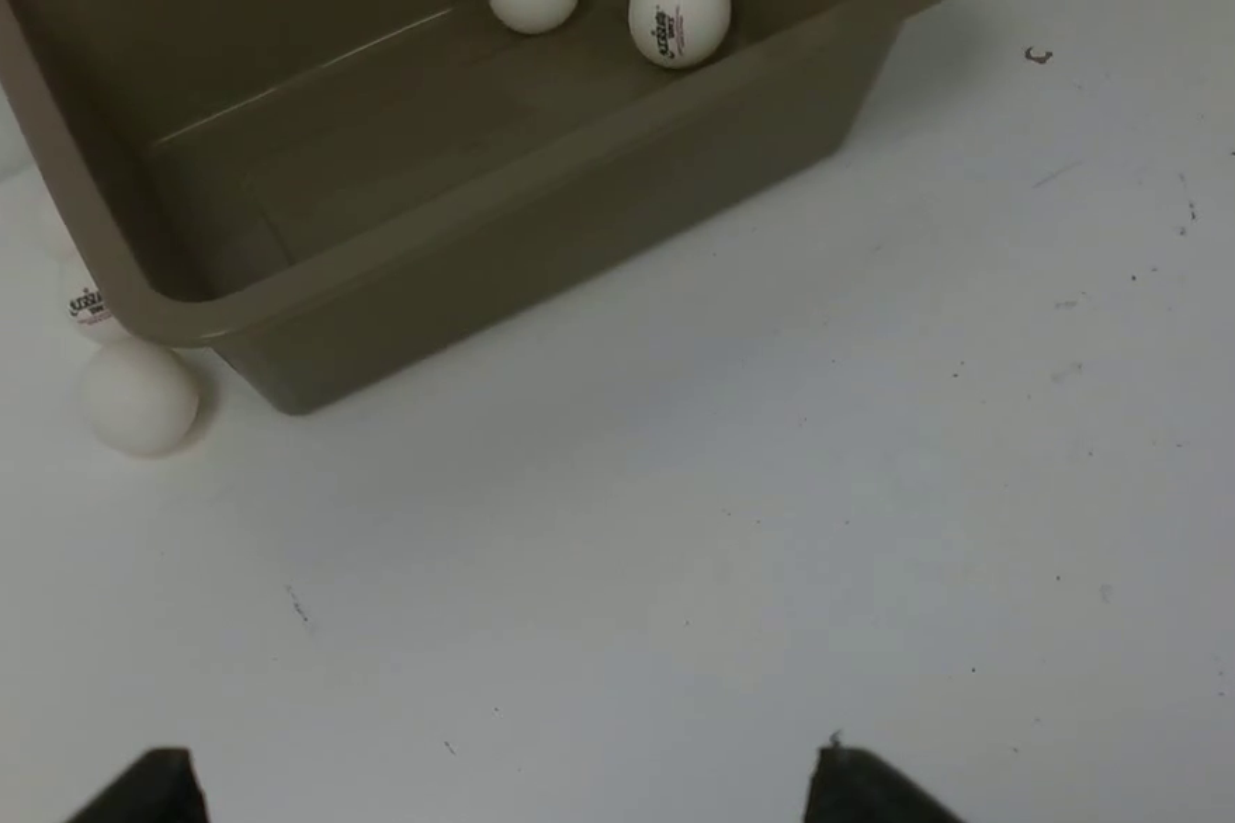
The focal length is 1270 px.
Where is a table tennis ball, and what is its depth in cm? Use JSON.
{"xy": [141, 398], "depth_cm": 43.8}
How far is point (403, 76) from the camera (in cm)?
54.0
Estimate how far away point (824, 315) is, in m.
0.47
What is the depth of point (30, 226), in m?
0.53
